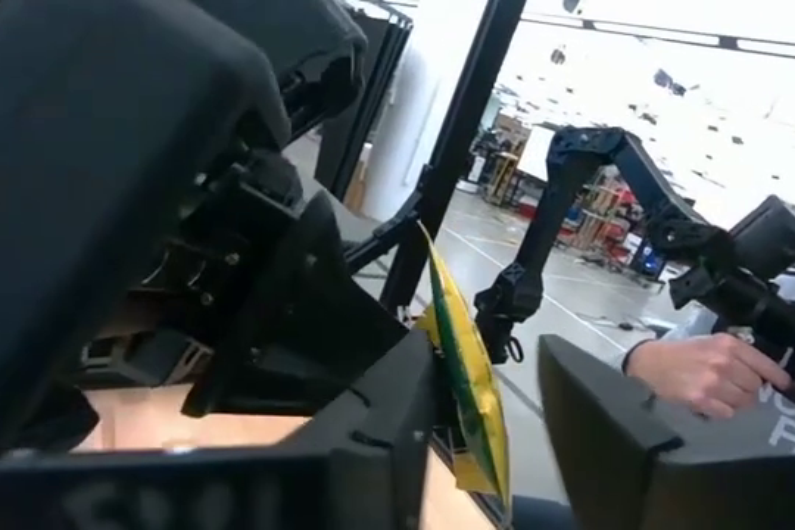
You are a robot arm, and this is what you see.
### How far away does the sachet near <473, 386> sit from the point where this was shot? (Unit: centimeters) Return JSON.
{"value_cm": 9.6}

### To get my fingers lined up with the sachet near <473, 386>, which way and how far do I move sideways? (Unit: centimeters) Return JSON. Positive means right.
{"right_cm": -0.5}

